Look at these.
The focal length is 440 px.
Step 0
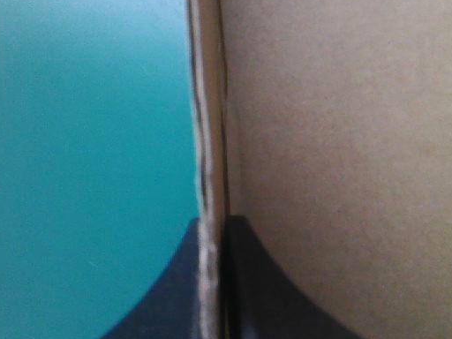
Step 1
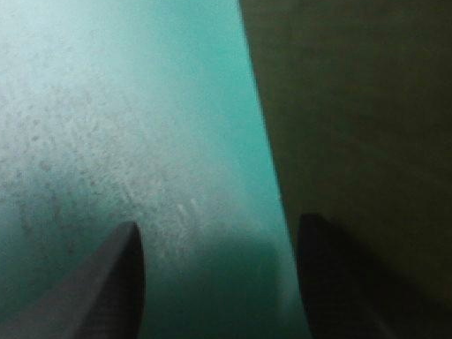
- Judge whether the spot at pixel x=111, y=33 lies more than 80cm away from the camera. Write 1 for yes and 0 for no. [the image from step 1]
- 0
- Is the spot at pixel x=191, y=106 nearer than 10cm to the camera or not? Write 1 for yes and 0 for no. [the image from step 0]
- 0
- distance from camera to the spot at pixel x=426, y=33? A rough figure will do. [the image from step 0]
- 18cm
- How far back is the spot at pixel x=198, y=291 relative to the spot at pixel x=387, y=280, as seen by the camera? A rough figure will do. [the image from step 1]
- 29cm
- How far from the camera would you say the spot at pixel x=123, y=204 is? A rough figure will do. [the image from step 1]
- 38cm
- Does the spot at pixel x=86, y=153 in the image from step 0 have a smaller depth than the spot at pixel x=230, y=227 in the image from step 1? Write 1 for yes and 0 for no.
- 1
